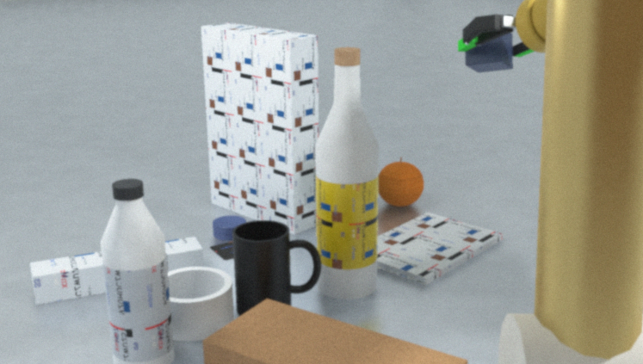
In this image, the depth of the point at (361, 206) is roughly 95.1 centimetres.
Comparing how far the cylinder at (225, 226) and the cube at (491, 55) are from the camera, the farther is the cylinder.
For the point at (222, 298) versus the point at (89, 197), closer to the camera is the point at (222, 298).
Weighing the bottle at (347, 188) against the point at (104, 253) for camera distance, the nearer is the point at (104, 253).
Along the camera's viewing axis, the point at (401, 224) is 121.7 centimetres out.
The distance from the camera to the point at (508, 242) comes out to 114.8 centimetres.
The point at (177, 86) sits 215.8 centimetres from the camera.
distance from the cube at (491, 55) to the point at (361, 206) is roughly 23.3 centimetres
